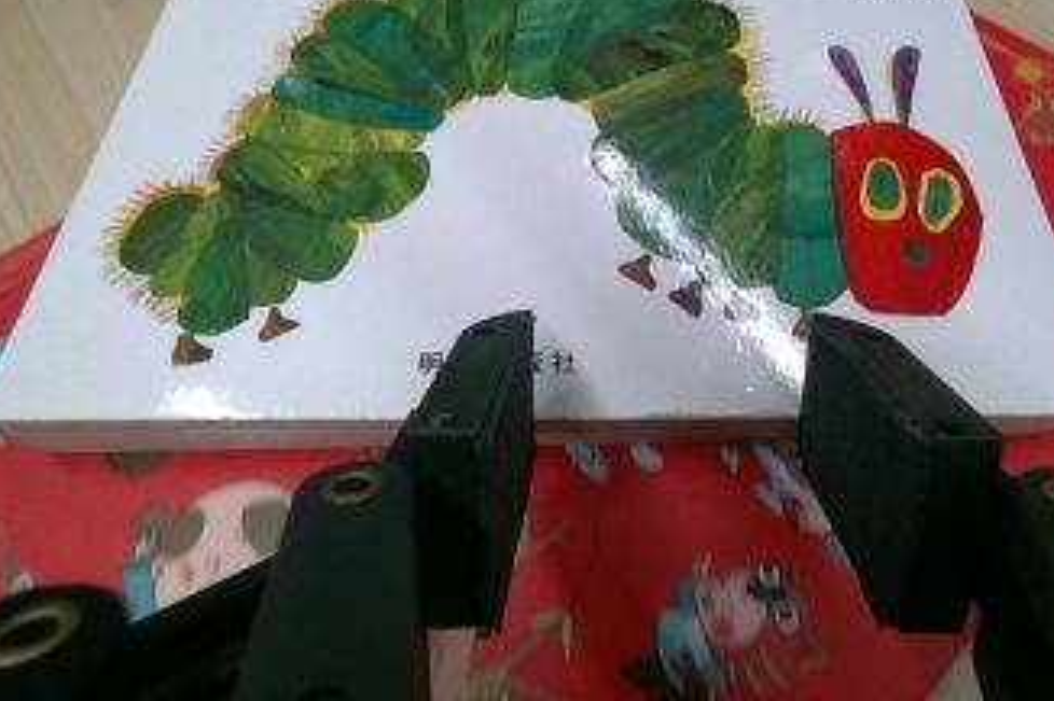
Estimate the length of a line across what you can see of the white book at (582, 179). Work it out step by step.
Real size ≈ 16.8 cm
Edge pixels: (83, 192), (1026, 168)
Apparent size = √((1026 − 83)² + (192 − 168)²) = 943 px
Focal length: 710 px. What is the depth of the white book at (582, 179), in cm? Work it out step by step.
Distance from the camera = focal length × real size ÷ apparent size = 710 × 16.8 ÷ 943 = 12.6 cm
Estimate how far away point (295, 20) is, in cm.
15.9
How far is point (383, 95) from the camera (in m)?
0.140
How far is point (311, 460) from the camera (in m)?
0.103
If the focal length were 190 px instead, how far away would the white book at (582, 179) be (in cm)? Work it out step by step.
Distance from the camera = focal length × real size ÷ apparent size = 190 × 16.8 ÷ 943 = 3.4 cm
